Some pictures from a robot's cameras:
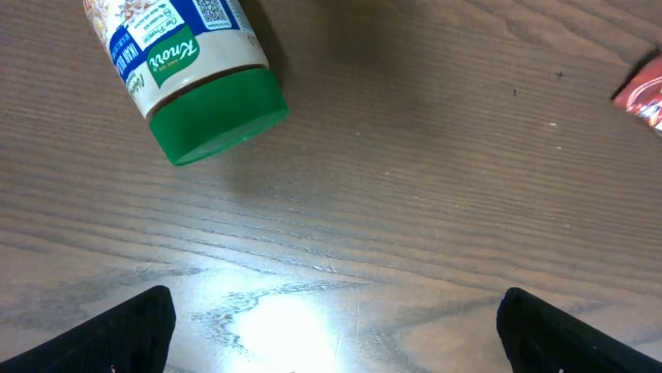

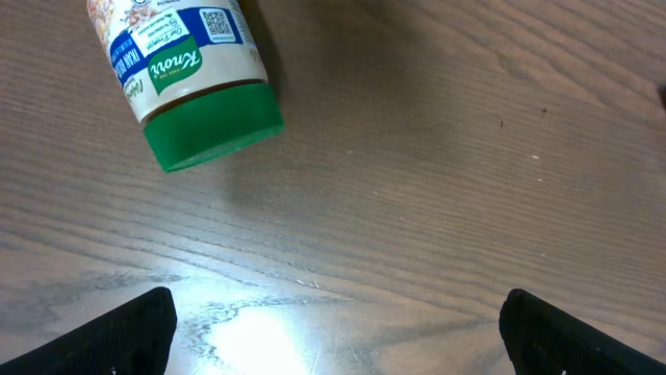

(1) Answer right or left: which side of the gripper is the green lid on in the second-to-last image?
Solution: Left
